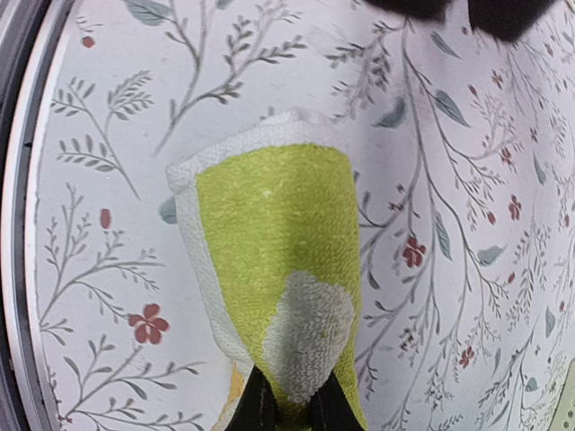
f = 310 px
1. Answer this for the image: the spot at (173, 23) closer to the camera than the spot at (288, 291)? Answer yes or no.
No
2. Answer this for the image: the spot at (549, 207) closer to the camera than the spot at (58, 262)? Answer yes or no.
No
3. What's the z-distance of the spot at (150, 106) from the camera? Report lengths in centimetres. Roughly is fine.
12 centimetres
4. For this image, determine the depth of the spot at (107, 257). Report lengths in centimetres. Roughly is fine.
11 centimetres
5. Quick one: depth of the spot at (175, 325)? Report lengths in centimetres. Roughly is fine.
12 centimetres
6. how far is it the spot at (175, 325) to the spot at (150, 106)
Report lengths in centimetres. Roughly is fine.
10 centimetres
